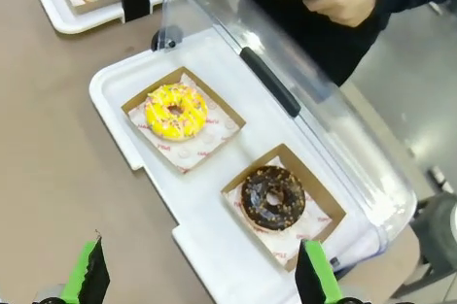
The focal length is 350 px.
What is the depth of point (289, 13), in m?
0.708
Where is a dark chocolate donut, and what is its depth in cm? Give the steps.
Pixel: (274, 182)
Edges: (273, 166), (273, 230)
Apparent span = 230 - 166 = 64 px
True span ≈ 8.9 cm
Depth = focal length · true span / apparent span = 350 · 8.9 / 64 = 48.7 cm
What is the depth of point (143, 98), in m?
0.529
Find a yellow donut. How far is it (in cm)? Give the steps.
Pixel: (177, 112)
Edges: (147, 117), (206, 106)
Apparent span = √((206 - 147)² + (117 - 106)²) = 60 px
True span ≈ 9.0 cm
Depth = focal length · true span / apparent span = 350 · 9.0 / 60 = 52.5 cm
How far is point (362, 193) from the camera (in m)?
0.321
